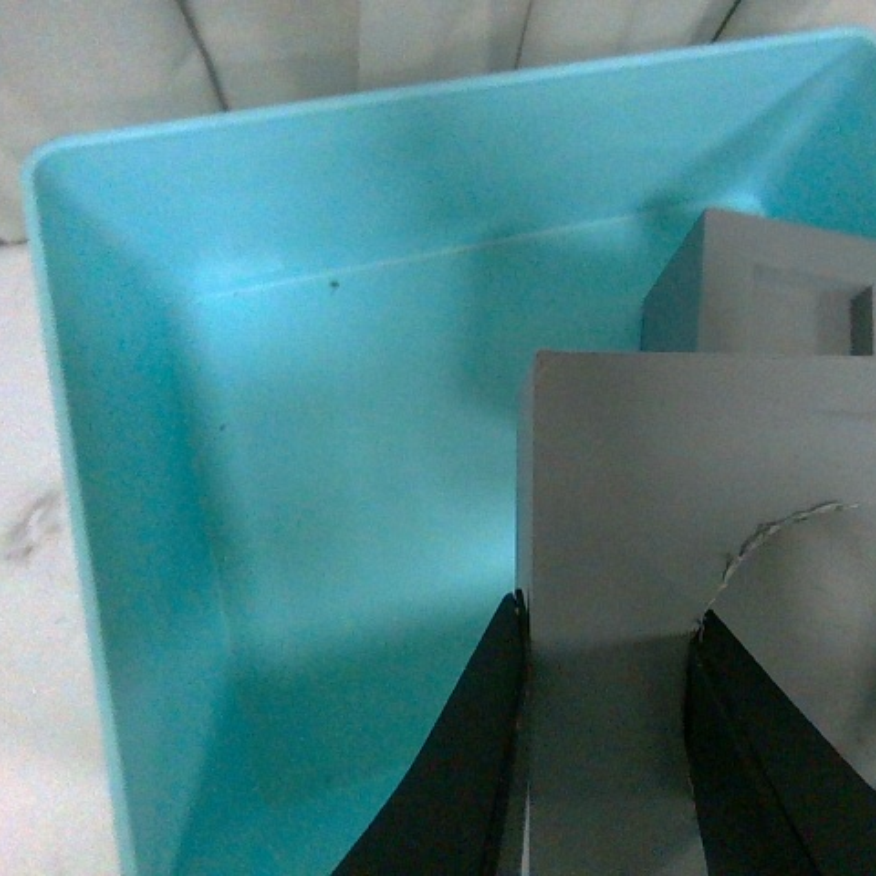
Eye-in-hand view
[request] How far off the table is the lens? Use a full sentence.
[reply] The camera is 0.313 meters above the table.
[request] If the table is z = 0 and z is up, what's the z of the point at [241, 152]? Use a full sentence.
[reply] Relative to the table, the height of the point at [241, 152] is 0.087 meters.
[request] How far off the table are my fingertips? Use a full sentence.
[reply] The tool tip's height over the table is 0.212 meters.
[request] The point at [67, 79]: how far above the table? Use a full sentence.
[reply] The point at [67, 79] is 0.108 meters above the table.
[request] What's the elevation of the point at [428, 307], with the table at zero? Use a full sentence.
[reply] Measured up from the table, the point at [428, 307] is at 0.000 meters.
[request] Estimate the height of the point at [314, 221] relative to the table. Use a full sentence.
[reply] The point at [314, 221] is 0.044 meters above the table.
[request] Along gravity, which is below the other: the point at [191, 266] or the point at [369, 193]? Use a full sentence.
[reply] Of the point at [191, 266] and the point at [369, 193], the point at [191, 266] is lower.
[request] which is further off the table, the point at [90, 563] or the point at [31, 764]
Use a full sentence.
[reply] The one that's higher is the point at [90, 563].
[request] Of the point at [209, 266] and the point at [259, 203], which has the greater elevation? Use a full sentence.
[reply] The one that's higher is the point at [259, 203].
